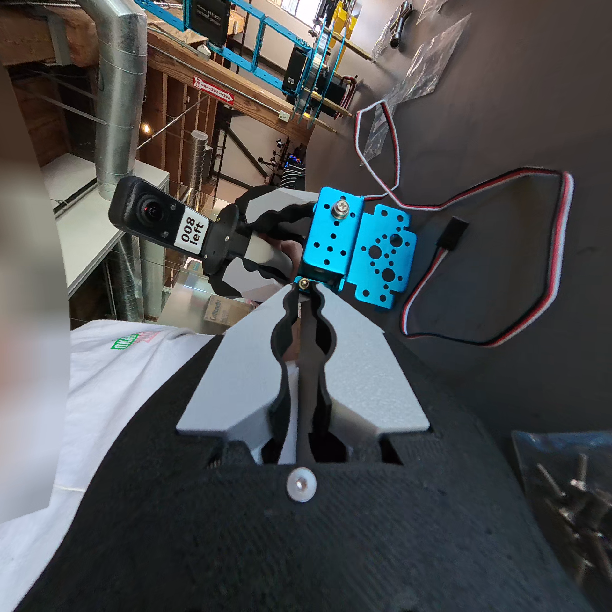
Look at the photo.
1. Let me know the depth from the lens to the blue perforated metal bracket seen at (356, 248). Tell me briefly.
13.9 centimeters, roughly.
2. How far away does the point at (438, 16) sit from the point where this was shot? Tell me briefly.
Maybe 20.4 centimeters.
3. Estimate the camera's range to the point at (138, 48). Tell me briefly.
Around 219.7 centimeters.
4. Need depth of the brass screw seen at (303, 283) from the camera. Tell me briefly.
About 14.0 centimeters from the camera.
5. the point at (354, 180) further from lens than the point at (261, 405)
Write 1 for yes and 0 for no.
1
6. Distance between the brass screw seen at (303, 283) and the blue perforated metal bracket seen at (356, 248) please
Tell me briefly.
roughly 3.4 centimeters
